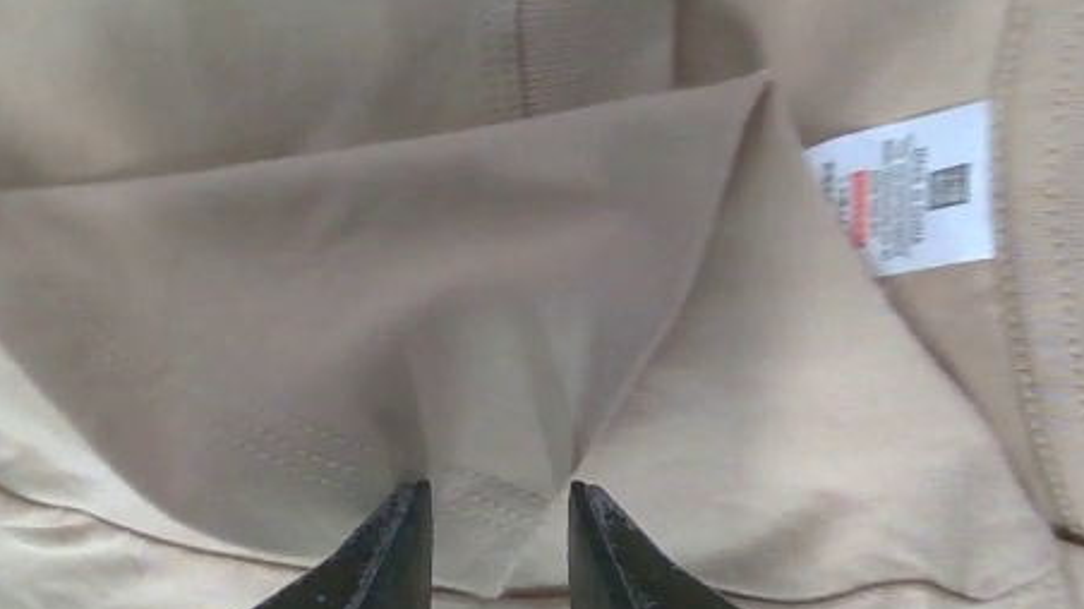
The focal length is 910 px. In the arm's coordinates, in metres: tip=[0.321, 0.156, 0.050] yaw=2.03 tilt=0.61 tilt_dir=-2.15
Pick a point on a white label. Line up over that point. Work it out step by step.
White label: at (907, 183)
Where the gripper would land: (525, 446)
Gap right in the image ≈ 0.057 m
Gap up in the image ≈ 0.048 m
Image right, in the arm's axes = (cos(yaw), sin(yaw)) = (cos(2.03), sin(2.03)) = (-0.443, 0.896)
Image up, in the arm's axes = (-sin(yaw), cos(yaw)) = (-0.896, -0.443)
Move = gap right × image right + gap up × image up = 0.057 × (-0.443, 0.896) + 0.048 × (-0.896, -0.443) = (-0.068, 0.030) m
Goal = tip + move = (0.321, 0.156) + (-0.068, 0.030) = (0.253, 0.186) m
Length of the move = √((-0.068)² + 0.030²) = 0.074 m
Lined up to begin with (within 0.02 m)? 0.074 ≥ 0.02, so no
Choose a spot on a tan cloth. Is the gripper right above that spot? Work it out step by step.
Tan cloth: at (279, 195)
Where the gripper would land: (525, 446)
Gap right in the image ≈ -0.048 m
Gap up in the image ≈ 0.042 m
Image right, in the arm's axes = (cos(yaw), sin(yaw)) = (cos(2.03), sin(2.03)) = (-0.443, 0.896)
Image up, in the arm's axes = (-sin(yaw), cos(yaw)) = (-0.896, -0.443)
Move = gap right × image right + gap up × image up = -0.048 × (-0.443, 0.896) + 0.042 × (-0.896, -0.443) = (-0.016, -0.062) m
Goal = tip + move = (0.321, 0.156) + (-0.016, -0.062) = (0.305, 0.094) m
Length of the move = √((-0.016)² + (-0.062)²) = 0.064 m
Lined up (within 0.02 m)? 0.064 ≥ 0.02, so no
